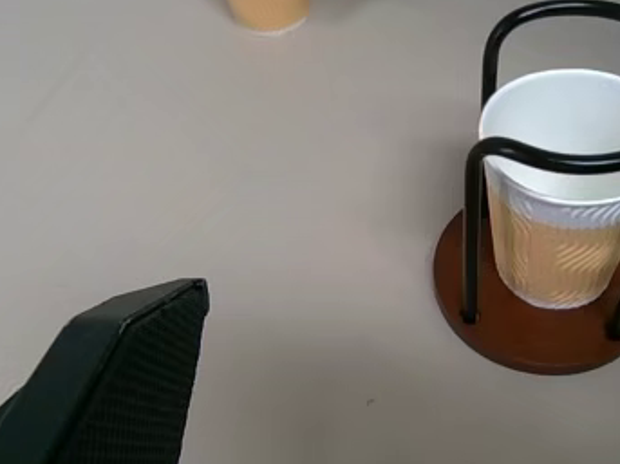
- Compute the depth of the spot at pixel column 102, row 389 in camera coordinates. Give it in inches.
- 3 in
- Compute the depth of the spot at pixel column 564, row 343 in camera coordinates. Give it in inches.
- 12 in
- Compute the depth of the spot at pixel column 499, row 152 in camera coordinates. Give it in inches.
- 10 in
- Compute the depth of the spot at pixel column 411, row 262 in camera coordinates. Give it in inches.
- 14 in
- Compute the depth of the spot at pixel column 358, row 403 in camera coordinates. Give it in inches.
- 12 in
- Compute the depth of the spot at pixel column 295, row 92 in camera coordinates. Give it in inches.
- 17 in
